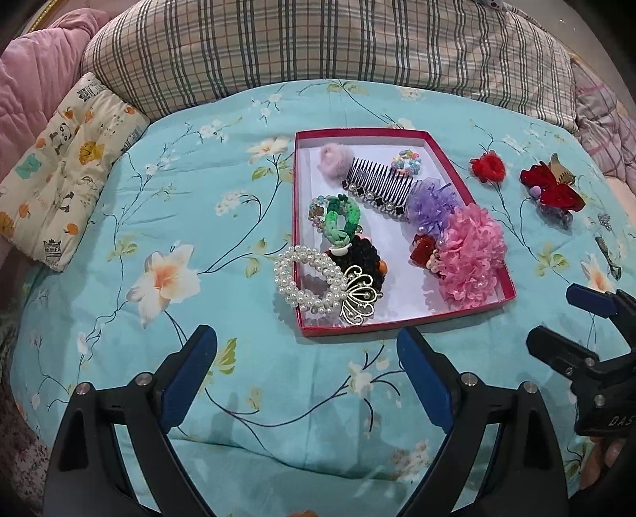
[request] At what distance from the camera does the spot at pixel <384, 202> appear, in cm? Round it. Format: JSON
[reply] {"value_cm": 26}
[request] distance from camera to the spot at pixel <469, 331>, in cm? Round it. Format: JSON
[reply] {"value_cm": 18}
[request] Find which of the spot at pixel <418, 117> and the spot at pixel <496, 325> lies farther from the camera. Format: JSON
[reply] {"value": "spot at pixel <418, 117>"}
[request] What's the length of the vector from the spot at pixel <508, 312> to the spot at pixel <291, 405>, in cm? Round it. Format: JSON
[reply] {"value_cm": 22}
[request] Quick one: how much further out is the spot at pixel <139, 113> than the spot at pixel <508, 312>, in cm? Round it. Format: JSON
[reply] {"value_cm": 24}
[request] camera to the spot at pixel <291, 405> distance pls
I need it in cm. Round it. Format: JSON
[reply] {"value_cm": 16}
[request] Please compute the straight-line distance between the spot at pixel <496, 325> and the spot at pixel <418, 117>. I need it in cm. Round it. Format: JSON
[reply] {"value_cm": 36}
